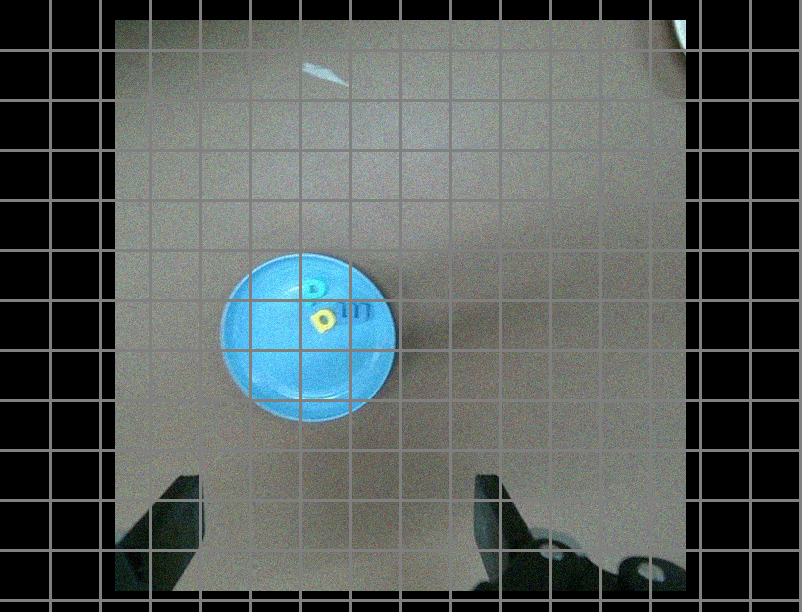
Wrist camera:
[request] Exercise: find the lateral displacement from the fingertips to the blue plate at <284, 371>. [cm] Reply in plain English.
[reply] Something like 9.1 centimeters to the left.
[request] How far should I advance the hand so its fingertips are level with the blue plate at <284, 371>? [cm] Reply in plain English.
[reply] That'd be 37.9 centimeters.
